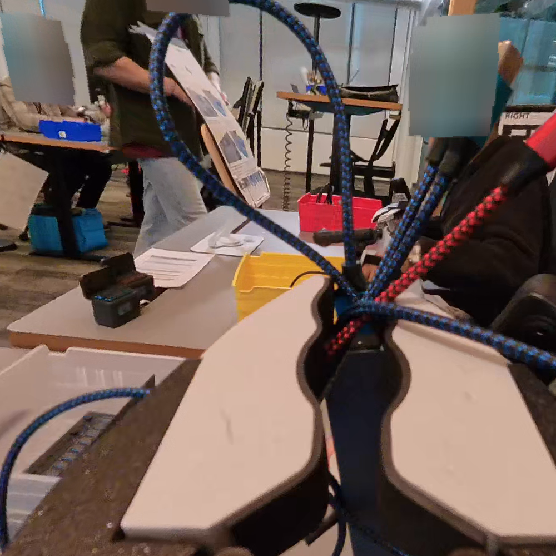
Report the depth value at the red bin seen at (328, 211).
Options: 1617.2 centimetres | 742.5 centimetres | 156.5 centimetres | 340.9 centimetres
156.5 centimetres
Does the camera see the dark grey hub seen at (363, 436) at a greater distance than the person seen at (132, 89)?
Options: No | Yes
No
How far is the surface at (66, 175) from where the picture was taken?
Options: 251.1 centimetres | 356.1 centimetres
356.1 centimetres
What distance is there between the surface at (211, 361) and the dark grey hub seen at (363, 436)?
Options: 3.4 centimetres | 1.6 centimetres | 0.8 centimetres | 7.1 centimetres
7.1 centimetres
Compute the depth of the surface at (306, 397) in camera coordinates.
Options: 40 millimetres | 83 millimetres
83 millimetres
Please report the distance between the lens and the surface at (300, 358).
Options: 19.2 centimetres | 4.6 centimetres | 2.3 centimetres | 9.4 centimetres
9.4 centimetres
